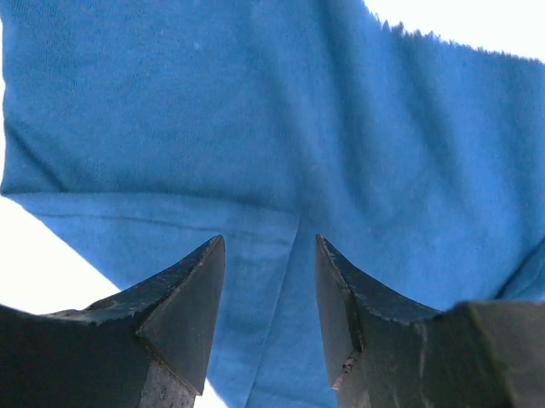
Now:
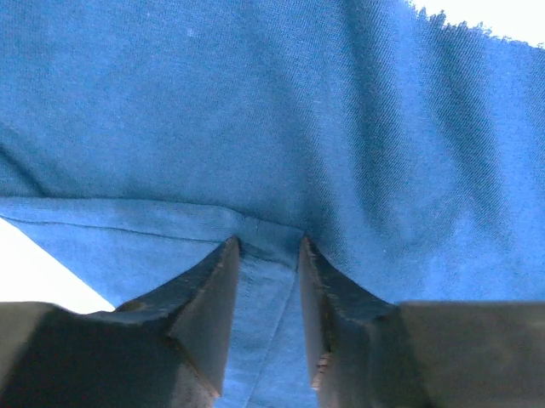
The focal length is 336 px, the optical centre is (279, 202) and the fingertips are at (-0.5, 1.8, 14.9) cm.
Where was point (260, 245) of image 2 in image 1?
[257, 230]
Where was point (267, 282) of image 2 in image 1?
[265, 264]
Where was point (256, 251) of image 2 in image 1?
[253, 236]
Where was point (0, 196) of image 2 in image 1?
[26, 194]
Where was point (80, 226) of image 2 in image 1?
[96, 218]
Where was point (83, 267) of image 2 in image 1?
[98, 256]
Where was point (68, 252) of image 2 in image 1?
[85, 242]
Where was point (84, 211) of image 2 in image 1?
[100, 204]
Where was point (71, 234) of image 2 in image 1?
[88, 225]
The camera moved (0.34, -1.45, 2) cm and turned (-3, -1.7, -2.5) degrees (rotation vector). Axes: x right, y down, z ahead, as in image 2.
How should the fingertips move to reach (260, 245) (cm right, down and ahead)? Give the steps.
Same point in image 1: (257, 230)
Lens distortion: small
With the camera's turn undone = (257, 230) rotated by (3, 1.7, 2.5) degrees = (266, 212)
Disparity in y = 212 - 245 = -33 px
Pixels from centre = 212 - 202 = 10 px
Depth = (focal length × move down - pixels from centre × move ahead) / disparity = (336 × (-1.45) - 10 × 2) / (-33) = (-487.2 - 20) / (-33) = -507.2 / (-33) = 15.4 cm
Right of the camera = (x - centre x) × depth / focal length = (260 - 279) × 15.4 / 336 = -0.9 cm
Down from the camera = (y - centre y) × depth / focal length = (245 - 202) × 15.4 / 336 = 2.0 cm
From the fingertips = (right, down, depth) - fingertips = (-0.9, 2.0, 15.4) - (-0.5, 1.8, 14.9) = (-0.4, 0.2, 0.5) cm
Is that point where the fingertips would close? yes
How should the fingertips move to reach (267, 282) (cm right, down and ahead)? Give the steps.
Same point in image 1: (265, 264)
Lens distortion: small
With the camera's turn undone = (265, 264) rotated by (3, 1.7, 2.5) degrees = (273, 245)
Disparity in y = 245 - 282 = -37 px
Pixels from centre = 245 - 202 = 43 px
Depth = (focal length × move down - pixels from centre × move ahead) / disparity = (336 × (-1.45) - 43 × 2) / (-37) = (-487.2 - 86) / (-37) = -573.2 / (-37) = 15.5 cm
Right of the camera = (x - centre x) × depth / focal length = (267 - 279) × 15.5 / 336 = -0.6 cm
Down from the camera = (y - centre y) × depth / focal length = (282 - 202) × 15.5 / 336 = 3.7 cm
From the fingertips = (right, down, depth) - fingertips = (-0.6, 3.7, 15.5) - (-0.5, 1.8, 14.9) = (-0.1, 1.9, 0.6) cm
Is that point where the fingertips would close? maybe
